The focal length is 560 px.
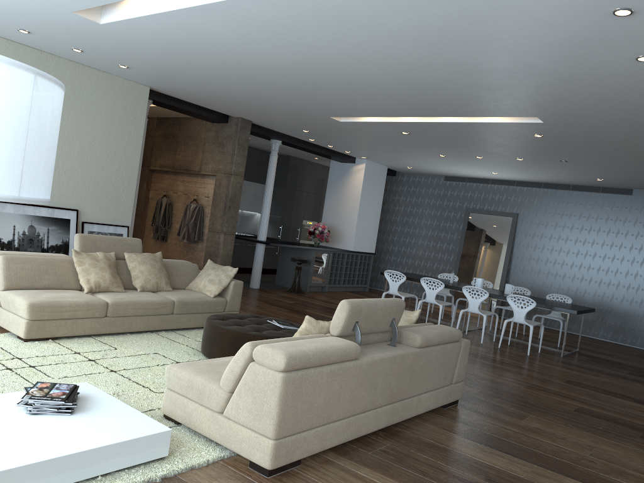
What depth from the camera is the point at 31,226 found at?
22.5 ft

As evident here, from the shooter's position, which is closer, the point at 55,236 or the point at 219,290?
the point at 219,290

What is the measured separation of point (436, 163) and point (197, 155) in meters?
4.79

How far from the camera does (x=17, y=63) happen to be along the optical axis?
1.45 m

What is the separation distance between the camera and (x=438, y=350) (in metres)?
4.51

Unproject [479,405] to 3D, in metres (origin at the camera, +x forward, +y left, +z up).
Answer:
(5.08, -1.44, -1.50)

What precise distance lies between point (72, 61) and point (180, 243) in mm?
4005

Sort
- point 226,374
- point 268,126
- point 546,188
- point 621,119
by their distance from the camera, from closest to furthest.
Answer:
point 226,374 < point 621,119 < point 268,126 < point 546,188

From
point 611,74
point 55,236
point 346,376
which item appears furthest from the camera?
point 55,236

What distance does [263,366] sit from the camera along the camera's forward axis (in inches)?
123

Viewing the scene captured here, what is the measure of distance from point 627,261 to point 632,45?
26.1 feet

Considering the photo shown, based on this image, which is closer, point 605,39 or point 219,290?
point 605,39

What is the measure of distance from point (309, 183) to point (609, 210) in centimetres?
701

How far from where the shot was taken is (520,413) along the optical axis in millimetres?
5039

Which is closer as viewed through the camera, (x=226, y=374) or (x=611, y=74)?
(x=226, y=374)

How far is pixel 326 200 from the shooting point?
513 inches

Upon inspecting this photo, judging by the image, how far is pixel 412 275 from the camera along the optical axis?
33.9 ft

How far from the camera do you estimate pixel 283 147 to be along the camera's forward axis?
491 inches

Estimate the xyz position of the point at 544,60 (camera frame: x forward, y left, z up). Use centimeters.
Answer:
(450, -179, 146)

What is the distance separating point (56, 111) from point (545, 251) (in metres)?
11.5

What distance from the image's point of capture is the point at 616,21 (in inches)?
142

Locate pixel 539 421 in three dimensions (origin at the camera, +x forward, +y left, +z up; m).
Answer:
(4.88, -1.91, -1.58)

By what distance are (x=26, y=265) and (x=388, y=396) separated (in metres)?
3.71
